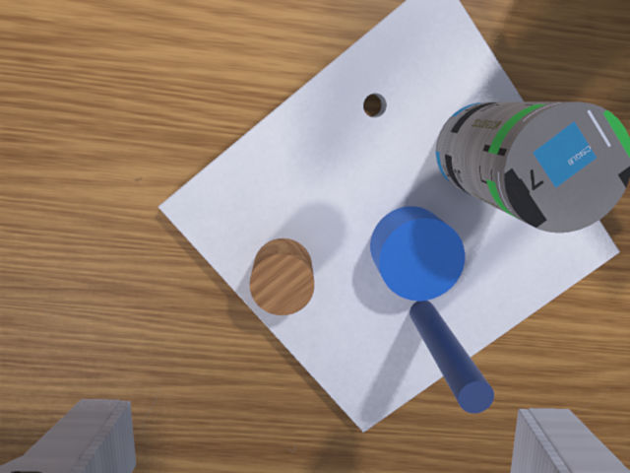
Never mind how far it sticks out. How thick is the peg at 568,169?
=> 3.4 cm
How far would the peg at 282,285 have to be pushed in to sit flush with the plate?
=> 2.1 cm
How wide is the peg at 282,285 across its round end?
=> 2.3 cm
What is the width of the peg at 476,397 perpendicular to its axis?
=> 1.1 cm
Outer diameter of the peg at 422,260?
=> 3.1 cm
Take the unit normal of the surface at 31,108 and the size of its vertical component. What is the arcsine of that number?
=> 90°
